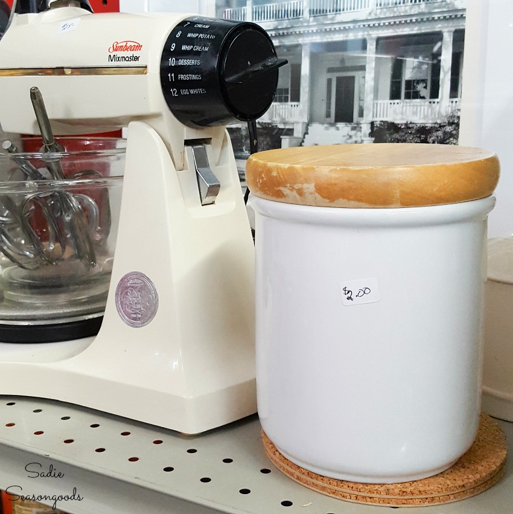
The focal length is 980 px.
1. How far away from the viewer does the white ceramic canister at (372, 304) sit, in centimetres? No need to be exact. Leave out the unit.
60
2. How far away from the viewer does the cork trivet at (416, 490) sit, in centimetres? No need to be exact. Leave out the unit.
63
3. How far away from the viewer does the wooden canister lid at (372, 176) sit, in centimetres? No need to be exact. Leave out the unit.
58
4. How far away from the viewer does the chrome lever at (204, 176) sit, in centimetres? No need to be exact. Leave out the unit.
76
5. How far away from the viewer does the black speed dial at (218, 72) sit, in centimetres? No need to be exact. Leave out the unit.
70
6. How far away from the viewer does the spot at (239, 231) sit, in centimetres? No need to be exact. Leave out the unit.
80
